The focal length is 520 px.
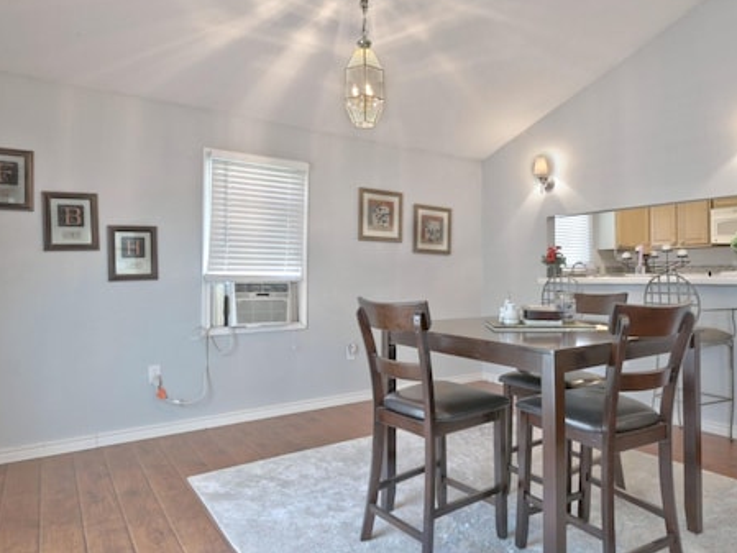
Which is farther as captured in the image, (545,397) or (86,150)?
(86,150)

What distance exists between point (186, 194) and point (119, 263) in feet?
2.05

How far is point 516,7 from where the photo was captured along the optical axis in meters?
3.14

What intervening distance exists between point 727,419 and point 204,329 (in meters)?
3.67

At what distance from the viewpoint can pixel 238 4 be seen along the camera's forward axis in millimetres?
2902

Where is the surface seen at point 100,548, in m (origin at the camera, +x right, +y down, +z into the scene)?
(-1.05, 1.08, 2.26)

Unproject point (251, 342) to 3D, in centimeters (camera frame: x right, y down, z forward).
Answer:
(-85, 48, 403)

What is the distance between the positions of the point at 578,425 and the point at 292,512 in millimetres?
1404

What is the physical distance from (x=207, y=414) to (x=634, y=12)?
412 centimetres

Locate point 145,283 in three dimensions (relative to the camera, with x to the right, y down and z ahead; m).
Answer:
(-1.46, 0.03, 3.64)

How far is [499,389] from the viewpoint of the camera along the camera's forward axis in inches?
182

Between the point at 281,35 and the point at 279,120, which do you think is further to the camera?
the point at 279,120

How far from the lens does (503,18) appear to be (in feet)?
10.6

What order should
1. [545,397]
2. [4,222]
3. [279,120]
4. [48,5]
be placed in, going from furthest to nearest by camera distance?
[279,120], [4,222], [48,5], [545,397]

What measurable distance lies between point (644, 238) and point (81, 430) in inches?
196

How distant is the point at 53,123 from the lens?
3.34 metres

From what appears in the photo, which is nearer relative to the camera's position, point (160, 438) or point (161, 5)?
point (161, 5)

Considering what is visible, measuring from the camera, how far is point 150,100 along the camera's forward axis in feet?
11.9

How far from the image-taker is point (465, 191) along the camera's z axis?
16.7ft

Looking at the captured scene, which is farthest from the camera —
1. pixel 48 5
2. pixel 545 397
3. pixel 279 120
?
pixel 279 120

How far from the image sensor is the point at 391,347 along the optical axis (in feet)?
7.84

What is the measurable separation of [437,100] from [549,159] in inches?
47.4

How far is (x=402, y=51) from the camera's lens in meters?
3.46
